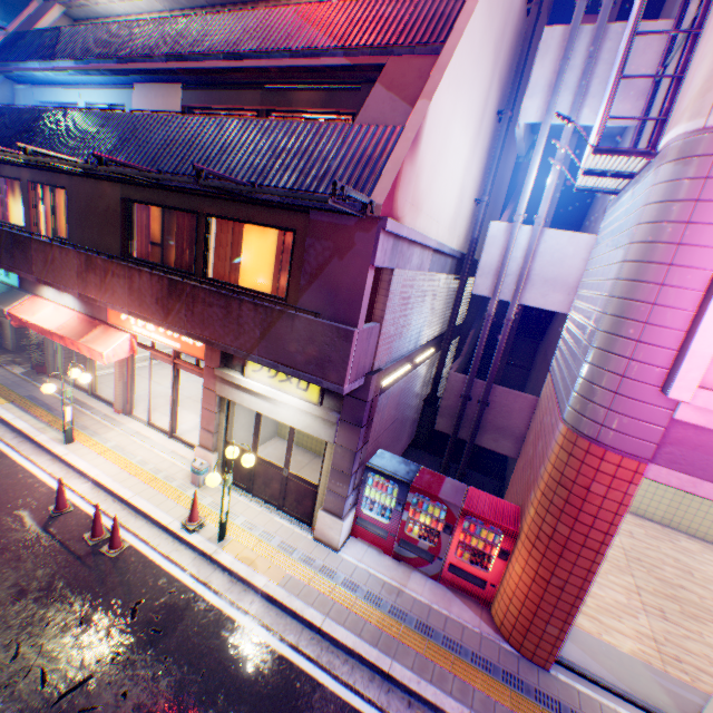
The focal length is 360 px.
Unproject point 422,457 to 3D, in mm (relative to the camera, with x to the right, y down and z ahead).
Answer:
(2436, 3705, 13102)

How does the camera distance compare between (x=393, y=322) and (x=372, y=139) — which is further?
(x=393, y=322)

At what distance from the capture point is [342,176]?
611 centimetres

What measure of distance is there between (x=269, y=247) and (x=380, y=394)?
457 cm

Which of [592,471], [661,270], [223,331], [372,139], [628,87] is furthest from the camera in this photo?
[628,87]

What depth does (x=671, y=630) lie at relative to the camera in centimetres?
799

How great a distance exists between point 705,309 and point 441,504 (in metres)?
5.73

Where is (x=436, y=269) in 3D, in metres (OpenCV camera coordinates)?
(2.16, -2.38, 9.69)

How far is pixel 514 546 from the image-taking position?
714 cm

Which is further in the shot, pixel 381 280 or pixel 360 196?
pixel 381 280

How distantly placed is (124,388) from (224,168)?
8503 millimetres

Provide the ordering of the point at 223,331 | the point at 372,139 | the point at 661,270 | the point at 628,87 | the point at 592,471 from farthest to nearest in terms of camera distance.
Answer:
the point at 628,87
the point at 223,331
the point at 372,139
the point at 592,471
the point at 661,270

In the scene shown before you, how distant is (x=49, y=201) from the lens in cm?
1215

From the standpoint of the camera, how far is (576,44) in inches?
342

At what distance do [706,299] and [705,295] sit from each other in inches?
3.4

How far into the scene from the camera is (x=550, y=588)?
6.34 metres

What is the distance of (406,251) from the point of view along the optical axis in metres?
7.08

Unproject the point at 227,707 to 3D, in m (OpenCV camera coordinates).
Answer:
(-1.96, 5.35, 5.42)

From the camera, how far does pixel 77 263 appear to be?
9133 millimetres

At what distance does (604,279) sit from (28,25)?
2145 cm

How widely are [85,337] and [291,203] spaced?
834 cm

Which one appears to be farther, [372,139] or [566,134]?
[566,134]

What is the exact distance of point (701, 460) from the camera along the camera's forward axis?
5129mm
